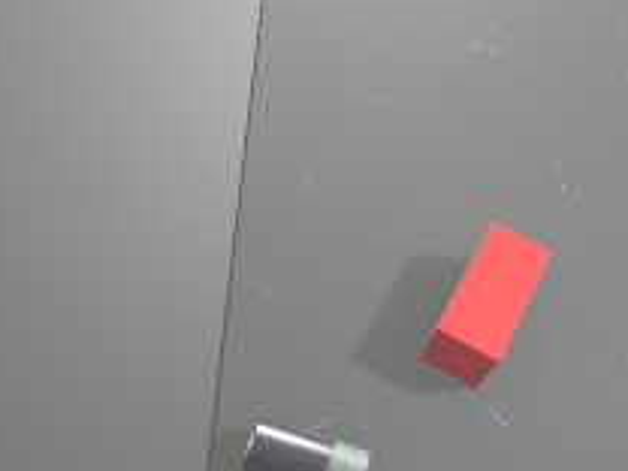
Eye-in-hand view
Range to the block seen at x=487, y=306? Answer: Approximately 18.5 in
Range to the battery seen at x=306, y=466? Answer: Approximately 17.5 in
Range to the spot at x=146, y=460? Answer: Approximately 44.2 in
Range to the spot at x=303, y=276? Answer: Approximately 20.7 in
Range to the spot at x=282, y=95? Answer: Approximately 23.0 in
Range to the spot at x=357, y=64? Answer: Approximately 23.7 in
